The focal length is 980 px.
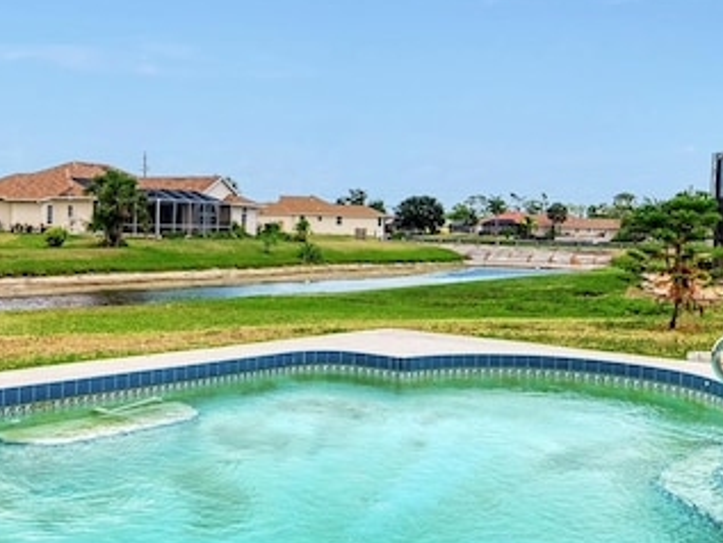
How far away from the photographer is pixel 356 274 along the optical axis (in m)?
39.9

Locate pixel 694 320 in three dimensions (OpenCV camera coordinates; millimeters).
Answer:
(4866, 701, 15510)

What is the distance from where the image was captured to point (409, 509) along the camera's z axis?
21.1 feet

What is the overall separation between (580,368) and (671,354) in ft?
4.30

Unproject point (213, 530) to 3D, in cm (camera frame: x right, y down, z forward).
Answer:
(-88, 153, 583)

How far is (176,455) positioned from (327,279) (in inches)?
1164

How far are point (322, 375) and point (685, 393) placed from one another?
3423mm

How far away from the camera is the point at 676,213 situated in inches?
538

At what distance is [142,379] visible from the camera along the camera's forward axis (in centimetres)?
869

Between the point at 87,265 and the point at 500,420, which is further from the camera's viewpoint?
the point at 87,265

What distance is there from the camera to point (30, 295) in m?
26.3

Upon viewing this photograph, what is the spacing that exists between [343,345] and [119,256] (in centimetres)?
2804

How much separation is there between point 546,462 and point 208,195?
2020 inches

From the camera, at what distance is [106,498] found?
20.1 ft

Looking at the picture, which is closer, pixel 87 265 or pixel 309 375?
pixel 309 375

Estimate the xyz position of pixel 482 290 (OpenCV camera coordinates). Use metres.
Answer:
(2.70, 0.42, 23.16)

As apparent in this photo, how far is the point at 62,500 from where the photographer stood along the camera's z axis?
6.01m

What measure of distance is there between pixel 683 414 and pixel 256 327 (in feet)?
19.9

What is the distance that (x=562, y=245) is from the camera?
65.6 m

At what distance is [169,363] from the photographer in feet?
29.9
